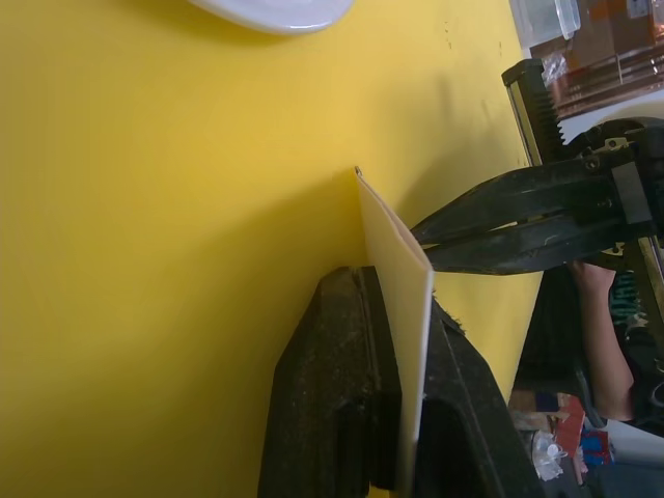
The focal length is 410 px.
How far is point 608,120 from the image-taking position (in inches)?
5.56

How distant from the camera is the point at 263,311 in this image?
3.02 inches

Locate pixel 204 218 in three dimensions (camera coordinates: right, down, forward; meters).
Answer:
(-0.022, -0.006, 0.069)

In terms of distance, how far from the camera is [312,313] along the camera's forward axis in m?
0.074

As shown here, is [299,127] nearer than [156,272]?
No

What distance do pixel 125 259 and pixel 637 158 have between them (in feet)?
0.466

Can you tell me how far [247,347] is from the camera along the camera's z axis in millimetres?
74

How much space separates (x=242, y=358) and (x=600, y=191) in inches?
4.61

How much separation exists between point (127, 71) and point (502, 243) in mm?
96

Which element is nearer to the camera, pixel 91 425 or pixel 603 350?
pixel 91 425

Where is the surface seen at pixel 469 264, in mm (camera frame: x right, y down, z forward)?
(37, 4, 111)

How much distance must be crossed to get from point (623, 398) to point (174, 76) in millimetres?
1134

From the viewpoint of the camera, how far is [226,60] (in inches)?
2.93

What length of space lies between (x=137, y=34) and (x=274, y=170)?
3.2 centimetres

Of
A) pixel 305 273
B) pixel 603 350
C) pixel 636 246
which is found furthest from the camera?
pixel 603 350

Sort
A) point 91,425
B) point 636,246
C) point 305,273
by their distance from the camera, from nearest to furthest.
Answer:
1. point 91,425
2. point 305,273
3. point 636,246

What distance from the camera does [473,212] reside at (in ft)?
0.360

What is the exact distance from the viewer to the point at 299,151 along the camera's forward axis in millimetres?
88

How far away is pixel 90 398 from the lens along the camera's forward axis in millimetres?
58

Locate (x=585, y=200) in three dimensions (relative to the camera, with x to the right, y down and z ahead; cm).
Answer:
(7.7, -1.5, 12.3)

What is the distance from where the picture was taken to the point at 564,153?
158 millimetres

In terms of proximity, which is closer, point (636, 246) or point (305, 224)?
point (305, 224)

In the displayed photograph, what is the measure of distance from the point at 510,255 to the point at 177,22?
0.317 ft
